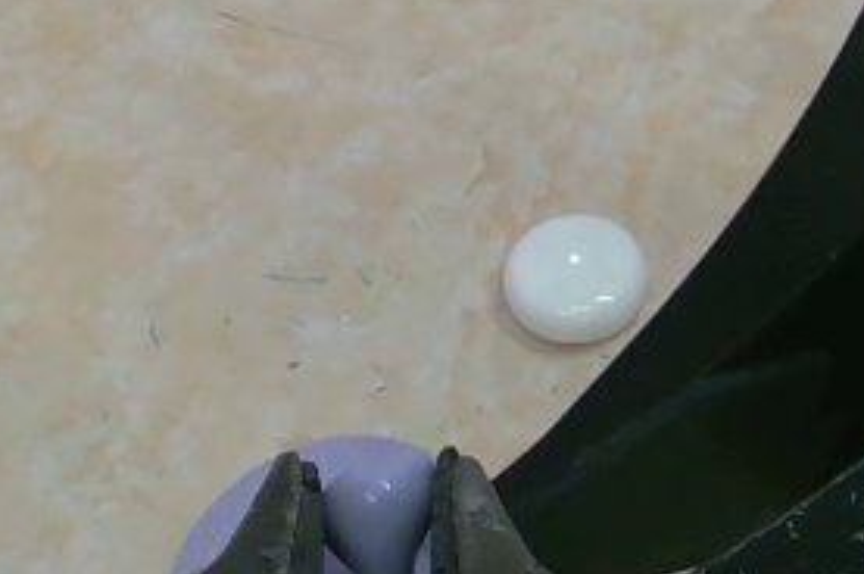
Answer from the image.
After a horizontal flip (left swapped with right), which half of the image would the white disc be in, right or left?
Left

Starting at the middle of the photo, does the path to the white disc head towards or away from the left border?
Away from

